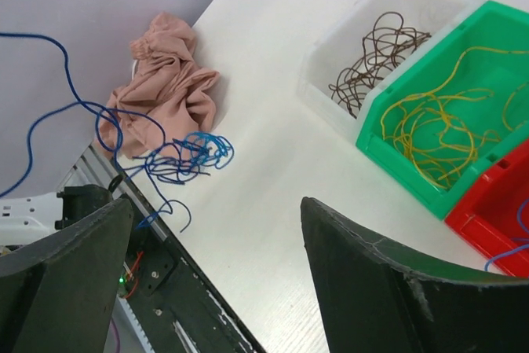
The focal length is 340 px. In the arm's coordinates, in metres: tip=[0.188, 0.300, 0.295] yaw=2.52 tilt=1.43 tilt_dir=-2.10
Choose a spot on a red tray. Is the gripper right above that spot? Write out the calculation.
Red tray: at (481, 218)
Going straight down, the gripper lands at: (362, 292)
Gap right in the picture ≈ 0.118 m
Gap up in the picture ≈ 0.044 m
Picture right, in the arm's axes = (cos(yaw), sin(yaw)) = (cos(2.52), sin(2.52)) = (-0.813, 0.582)
Picture up, in the arm's axes = (-sin(yaw), cos(yaw)) = (-0.582, -0.813)
Move = gap right × picture right + gap up × picture up = 0.118 × (-0.813, 0.582) + 0.044 × (-0.582, -0.813) = (-0.122, 0.033) m
Target = tip + move = (0.188, 0.300) + (-0.122, 0.033) = (0.066, 0.333) m
Distance to move = √((-0.122)² + 0.033²) = 0.126 m
Lined up (within 0.02 m)? 0.126 ≥ 0.02, so no
